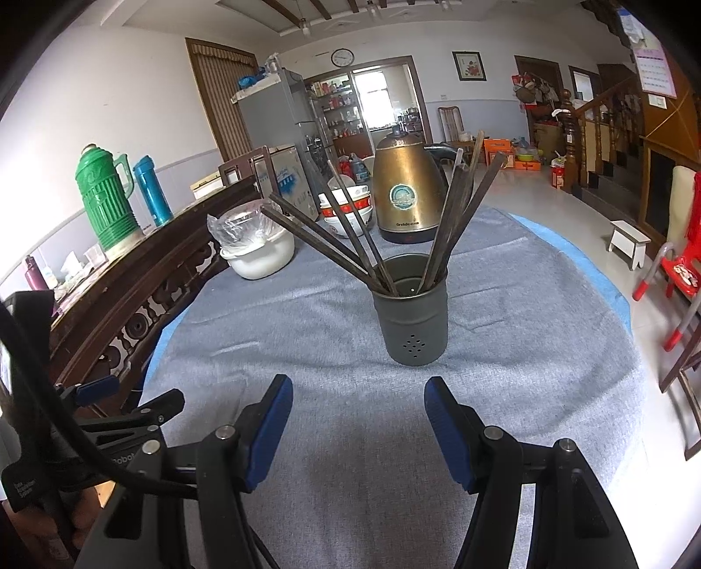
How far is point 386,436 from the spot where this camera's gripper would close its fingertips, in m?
0.138

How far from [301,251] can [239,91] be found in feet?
9.485

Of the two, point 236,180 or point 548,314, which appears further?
point 236,180

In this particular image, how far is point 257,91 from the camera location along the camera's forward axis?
2050mm

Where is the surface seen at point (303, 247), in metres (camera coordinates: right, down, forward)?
(-0.126, -0.149, 0.642)

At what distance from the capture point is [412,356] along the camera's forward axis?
0.917ft

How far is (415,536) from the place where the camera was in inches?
6.00

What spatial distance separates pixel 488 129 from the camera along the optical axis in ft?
10.928

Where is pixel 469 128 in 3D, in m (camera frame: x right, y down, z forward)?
(1.867, -2.966, 3.400)

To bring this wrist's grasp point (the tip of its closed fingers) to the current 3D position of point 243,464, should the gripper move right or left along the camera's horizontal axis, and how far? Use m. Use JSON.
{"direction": "left", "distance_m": 0.036}

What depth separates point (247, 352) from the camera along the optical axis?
1.246ft

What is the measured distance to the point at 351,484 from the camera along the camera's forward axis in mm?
204

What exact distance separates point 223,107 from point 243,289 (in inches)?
107.50

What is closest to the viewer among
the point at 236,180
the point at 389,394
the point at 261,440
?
the point at 261,440

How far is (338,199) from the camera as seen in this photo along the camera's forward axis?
1.818 ft

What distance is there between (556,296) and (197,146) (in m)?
2.586

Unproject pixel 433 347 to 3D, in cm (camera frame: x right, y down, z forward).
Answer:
(8.4, 4.2, 27.7)

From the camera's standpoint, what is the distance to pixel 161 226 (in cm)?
55.7

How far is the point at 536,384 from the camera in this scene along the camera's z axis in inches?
8.80

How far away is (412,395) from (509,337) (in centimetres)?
13.8

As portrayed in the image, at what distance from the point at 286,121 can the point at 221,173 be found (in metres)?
1.375

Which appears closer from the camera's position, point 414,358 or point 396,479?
point 396,479

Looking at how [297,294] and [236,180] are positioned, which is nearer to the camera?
[297,294]

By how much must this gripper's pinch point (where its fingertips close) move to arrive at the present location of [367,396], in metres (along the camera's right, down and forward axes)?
(0.012, 0.058, 0.148)

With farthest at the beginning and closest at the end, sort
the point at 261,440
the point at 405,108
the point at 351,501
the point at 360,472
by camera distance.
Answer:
the point at 405,108
the point at 360,472
the point at 351,501
the point at 261,440

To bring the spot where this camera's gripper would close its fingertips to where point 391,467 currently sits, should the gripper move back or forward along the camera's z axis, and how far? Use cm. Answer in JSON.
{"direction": "forward", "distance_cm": 7.9}

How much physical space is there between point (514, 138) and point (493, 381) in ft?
16.349
